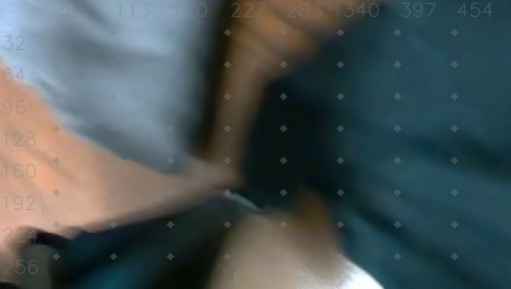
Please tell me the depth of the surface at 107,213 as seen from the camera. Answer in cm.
38.0 cm.
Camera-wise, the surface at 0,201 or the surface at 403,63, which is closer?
It's the surface at 403,63.
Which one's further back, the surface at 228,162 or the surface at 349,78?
The surface at 228,162 is further away.
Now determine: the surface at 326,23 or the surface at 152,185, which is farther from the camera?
That's the surface at 152,185.
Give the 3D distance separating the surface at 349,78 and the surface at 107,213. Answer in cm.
I'd say 25.3 cm.
